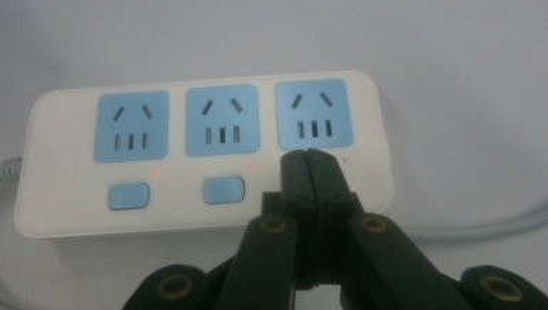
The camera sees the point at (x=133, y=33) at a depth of 19.0 cm.
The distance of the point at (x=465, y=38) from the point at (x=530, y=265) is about 13.1 cm.
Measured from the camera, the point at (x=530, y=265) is 15.1 cm away.
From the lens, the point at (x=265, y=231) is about 7.2 cm away.
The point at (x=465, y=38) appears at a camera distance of 18.4 cm.
